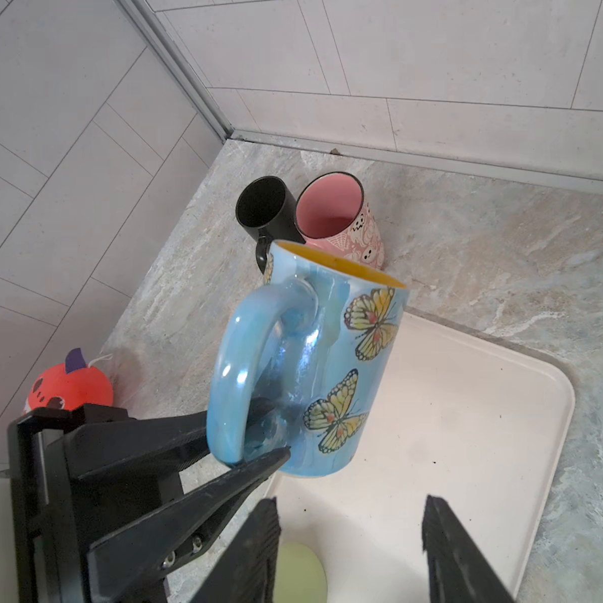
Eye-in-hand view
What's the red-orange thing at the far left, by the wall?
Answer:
A small toy-like object with a purple top.
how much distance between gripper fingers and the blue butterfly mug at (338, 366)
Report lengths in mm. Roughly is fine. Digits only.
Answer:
76
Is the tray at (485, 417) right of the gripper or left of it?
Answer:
right
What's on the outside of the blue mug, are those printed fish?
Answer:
No, butterflies.
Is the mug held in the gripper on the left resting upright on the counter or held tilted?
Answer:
It's held tilted in the gripper.
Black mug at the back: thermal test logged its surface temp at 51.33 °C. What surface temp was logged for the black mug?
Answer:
The black mug's surface temp was logged at 51.33 °C.
